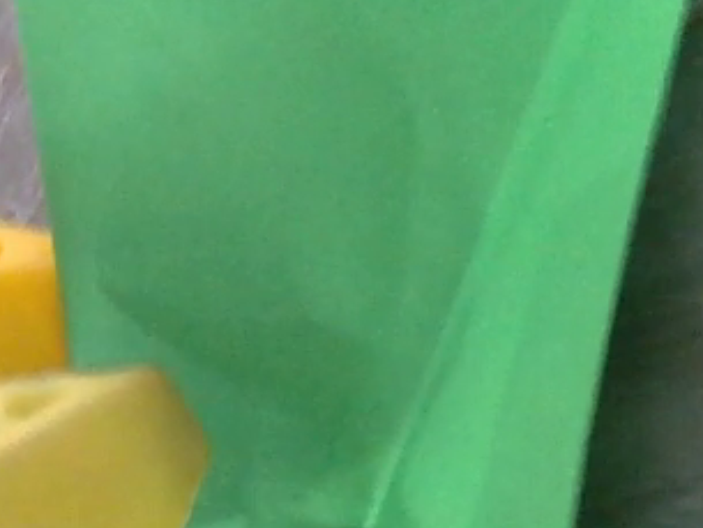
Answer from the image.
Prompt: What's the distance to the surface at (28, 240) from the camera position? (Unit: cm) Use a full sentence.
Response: Measured from the camera, the surface at (28, 240) is 13.9 centimetres away.

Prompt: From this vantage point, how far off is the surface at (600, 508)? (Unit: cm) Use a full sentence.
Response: In camera coordinates, the surface at (600, 508) has a depth of 10.5 centimetres.

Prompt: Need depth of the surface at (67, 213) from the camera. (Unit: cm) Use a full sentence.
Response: From where the picture was taken, the surface at (67, 213) is about 12.4 centimetres away.

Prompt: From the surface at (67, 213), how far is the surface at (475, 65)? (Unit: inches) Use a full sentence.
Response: A straight line from the surface at (67, 213) to the surface at (475, 65) would be 2.3 inches long.

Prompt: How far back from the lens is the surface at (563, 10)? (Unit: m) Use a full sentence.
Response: Measured from the camera, the surface at (563, 10) is 0.103 metres away.

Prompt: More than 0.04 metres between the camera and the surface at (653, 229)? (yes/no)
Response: yes

